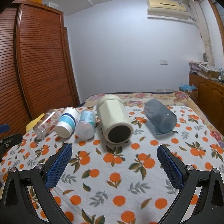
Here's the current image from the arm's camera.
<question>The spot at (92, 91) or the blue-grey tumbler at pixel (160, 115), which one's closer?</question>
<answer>The blue-grey tumbler at pixel (160, 115)</answer>
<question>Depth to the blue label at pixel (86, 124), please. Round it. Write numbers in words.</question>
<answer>Ten inches</answer>
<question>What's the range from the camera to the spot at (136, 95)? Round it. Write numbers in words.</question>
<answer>Fifty-four inches</answer>
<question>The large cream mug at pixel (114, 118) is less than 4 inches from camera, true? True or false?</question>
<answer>False</answer>
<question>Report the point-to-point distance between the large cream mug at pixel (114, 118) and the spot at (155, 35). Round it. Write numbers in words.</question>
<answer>Eighty-six inches</answer>
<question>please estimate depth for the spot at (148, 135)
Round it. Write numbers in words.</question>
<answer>Eleven inches</answer>
